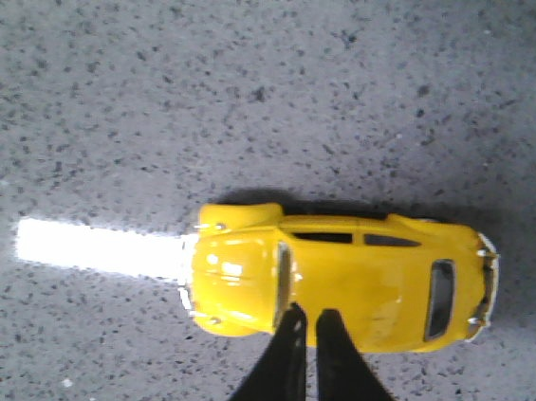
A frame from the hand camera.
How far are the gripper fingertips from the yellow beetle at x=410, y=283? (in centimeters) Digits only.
4.1
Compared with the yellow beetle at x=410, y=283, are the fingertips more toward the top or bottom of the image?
bottom
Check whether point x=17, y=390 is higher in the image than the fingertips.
no
